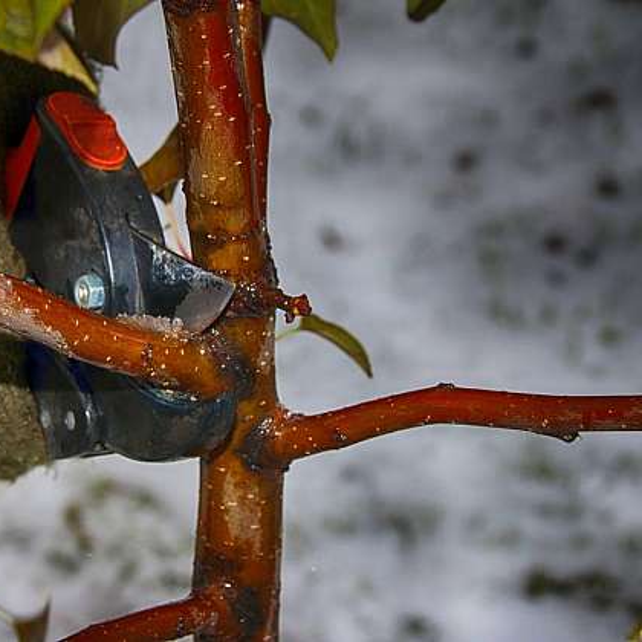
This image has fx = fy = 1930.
Taking the pruning shears @ (107,278) as the reference, the green leaf @ (335,340) is farther away by 10.3 cm.
The distance from the camera to the curved metal blade @ (182,286) comes out to 44.8 cm.
The straight-line distance between the green leaf @ (335,340) and the curved metal blade @ (182,286) is 13.1 cm.
The image puts point (211,534) at a depth of 48.6 cm.
The distance from the camera to point (243,271) is 45.5 cm.
The camera sees point (28,185) at a depth of 50.4 cm.
The z-distance from the camera to point (139,252) is 46.4 cm.
